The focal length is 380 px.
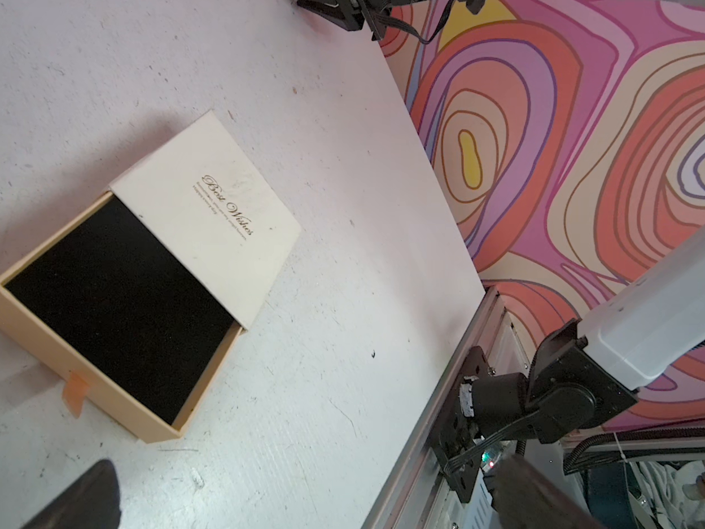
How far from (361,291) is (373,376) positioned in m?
0.072

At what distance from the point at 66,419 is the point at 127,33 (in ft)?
0.721

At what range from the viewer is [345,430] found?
0.918ft

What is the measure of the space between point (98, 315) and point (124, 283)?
17mm

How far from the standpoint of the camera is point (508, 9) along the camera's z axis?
60.1cm

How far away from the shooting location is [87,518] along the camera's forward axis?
76mm

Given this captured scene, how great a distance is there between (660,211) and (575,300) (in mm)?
159

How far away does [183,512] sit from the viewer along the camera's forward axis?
0.170 m

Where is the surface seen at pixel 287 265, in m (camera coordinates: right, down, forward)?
(-0.050, 0.001, 0.285)

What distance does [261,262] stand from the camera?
21.7cm

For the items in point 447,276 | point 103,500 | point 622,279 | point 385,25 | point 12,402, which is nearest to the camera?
point 103,500

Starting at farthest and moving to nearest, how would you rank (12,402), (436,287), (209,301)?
(436,287), (209,301), (12,402)

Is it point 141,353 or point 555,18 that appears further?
point 555,18

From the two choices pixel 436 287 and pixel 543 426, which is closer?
pixel 543 426

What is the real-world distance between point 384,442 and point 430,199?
1.206 feet

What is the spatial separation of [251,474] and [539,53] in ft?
2.125

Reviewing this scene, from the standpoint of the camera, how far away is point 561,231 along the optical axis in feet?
2.117

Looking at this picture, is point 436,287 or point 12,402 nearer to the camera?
point 12,402

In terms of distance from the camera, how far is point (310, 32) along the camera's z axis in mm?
445

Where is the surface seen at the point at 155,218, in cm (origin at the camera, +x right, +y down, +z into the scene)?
(-9.3, -2.0, 16.8)

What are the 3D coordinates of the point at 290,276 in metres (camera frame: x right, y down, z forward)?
(-0.048, 0.009, 0.285)

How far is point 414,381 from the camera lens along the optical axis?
1.248 ft

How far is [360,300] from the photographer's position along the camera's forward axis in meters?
0.351
